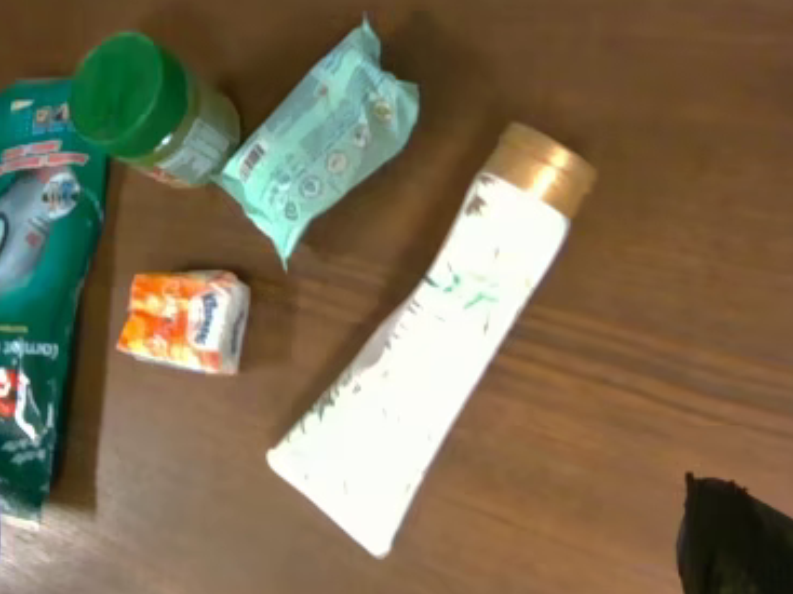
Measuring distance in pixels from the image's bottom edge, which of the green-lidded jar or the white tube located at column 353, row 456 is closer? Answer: the white tube
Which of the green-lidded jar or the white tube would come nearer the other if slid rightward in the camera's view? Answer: the green-lidded jar
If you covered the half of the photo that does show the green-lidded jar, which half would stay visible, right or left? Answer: right
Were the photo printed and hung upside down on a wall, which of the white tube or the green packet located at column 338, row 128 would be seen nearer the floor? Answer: the green packet
